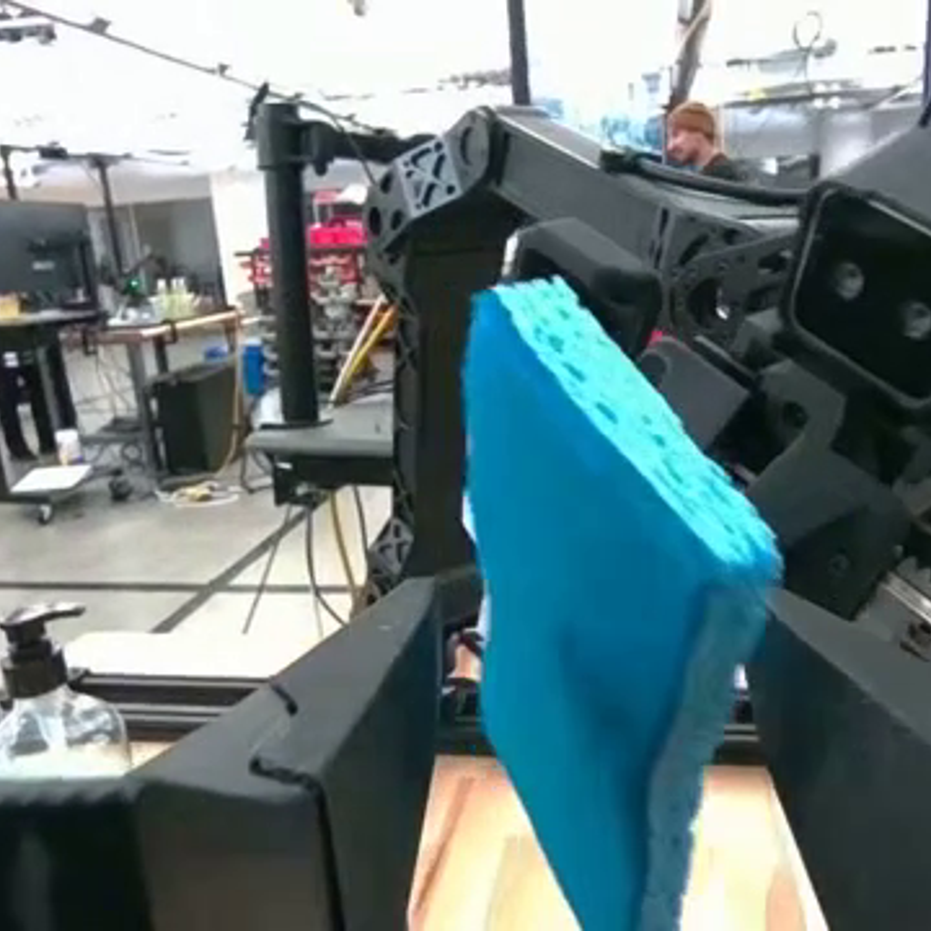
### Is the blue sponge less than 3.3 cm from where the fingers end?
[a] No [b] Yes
b

